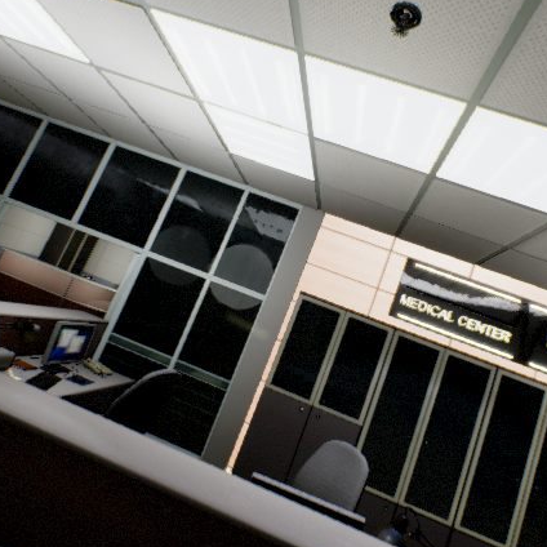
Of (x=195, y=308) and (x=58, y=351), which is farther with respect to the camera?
(x=195, y=308)

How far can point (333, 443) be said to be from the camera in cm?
307

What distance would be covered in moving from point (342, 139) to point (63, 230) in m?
9.97

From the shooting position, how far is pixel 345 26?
1.93 m

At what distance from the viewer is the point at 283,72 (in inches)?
100

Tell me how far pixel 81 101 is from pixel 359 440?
4.71 m

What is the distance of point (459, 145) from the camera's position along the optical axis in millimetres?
2490

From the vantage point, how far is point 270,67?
2546mm

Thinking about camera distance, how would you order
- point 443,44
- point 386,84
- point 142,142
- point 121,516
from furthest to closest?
point 142,142, point 386,84, point 443,44, point 121,516

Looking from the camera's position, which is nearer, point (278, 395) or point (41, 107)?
point (278, 395)

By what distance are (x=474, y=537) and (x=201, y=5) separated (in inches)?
193

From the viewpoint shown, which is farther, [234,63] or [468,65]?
[234,63]

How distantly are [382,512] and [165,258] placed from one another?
3.75m

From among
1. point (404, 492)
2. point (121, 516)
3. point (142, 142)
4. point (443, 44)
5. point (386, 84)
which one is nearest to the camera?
point (121, 516)

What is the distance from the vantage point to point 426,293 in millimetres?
4721

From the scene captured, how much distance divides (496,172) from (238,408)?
375cm

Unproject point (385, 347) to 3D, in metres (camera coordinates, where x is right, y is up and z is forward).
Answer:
(1.19, -0.77, 4.30)

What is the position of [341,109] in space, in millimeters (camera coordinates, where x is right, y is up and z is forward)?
(460, 1101, 2663)

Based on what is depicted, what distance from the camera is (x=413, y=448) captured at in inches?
162

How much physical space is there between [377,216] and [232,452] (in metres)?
3.15

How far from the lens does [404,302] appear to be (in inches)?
188

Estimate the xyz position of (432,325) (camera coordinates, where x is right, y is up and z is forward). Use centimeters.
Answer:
(189, -61, 473)

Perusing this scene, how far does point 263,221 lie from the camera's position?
5329 mm
